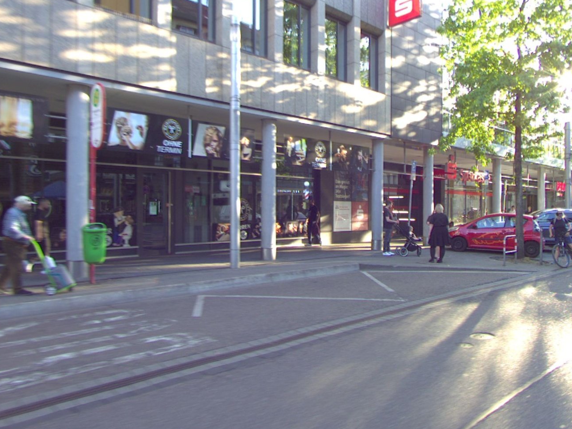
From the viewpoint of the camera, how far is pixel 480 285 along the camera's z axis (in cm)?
931

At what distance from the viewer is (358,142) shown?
671 inches

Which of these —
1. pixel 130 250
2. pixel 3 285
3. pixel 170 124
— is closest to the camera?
pixel 3 285

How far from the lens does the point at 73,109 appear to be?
8.73 m

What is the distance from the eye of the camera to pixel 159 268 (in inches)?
404

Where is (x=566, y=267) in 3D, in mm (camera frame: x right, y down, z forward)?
(7883, 1423, 12474)

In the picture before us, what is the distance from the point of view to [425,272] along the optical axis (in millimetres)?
10620

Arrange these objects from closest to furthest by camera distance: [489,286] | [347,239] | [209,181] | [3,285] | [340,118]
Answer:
[3,285] < [489,286] < [340,118] < [209,181] < [347,239]

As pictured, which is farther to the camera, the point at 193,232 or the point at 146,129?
the point at 193,232

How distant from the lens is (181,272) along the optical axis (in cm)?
942

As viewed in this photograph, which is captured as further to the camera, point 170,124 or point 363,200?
point 363,200

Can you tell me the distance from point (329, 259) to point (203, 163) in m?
5.87

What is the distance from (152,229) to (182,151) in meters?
5.29

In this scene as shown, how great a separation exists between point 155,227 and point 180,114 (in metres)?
4.54

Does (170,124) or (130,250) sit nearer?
(170,124)

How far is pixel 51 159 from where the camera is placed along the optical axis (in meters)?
11.4

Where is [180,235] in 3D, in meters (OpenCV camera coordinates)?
(-3.36, 0.65, 13.86)

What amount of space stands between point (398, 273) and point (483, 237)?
707cm

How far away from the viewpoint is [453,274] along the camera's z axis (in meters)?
10.5

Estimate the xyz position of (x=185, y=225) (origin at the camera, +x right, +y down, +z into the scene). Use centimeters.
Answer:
(-368, 39, 1587)

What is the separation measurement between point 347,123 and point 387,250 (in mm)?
4168

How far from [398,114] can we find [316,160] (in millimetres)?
4255

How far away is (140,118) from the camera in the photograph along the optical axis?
9774mm
